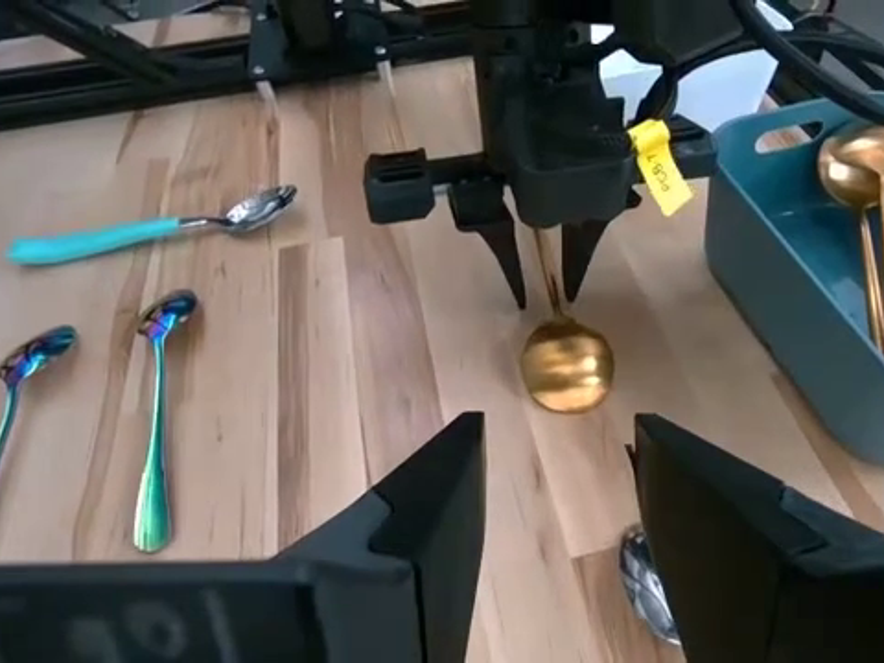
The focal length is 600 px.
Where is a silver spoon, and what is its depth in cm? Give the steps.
Position in the image: (54, 249)
Opposite edges: (10, 260), (290, 204)
Span in the image = sqrt((290 - 10)**2 + (260 - 204)**2) = 286 px
Actual span ~ 18.7 cm
Distance from the camera = focal length * actual span / span in the image = 600 * 18.7 / 286 = 39.2 cm
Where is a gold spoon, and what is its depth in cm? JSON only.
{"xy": [566, 361], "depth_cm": 32.0}
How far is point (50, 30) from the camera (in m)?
0.472
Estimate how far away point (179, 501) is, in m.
0.298
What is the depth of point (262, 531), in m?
0.287
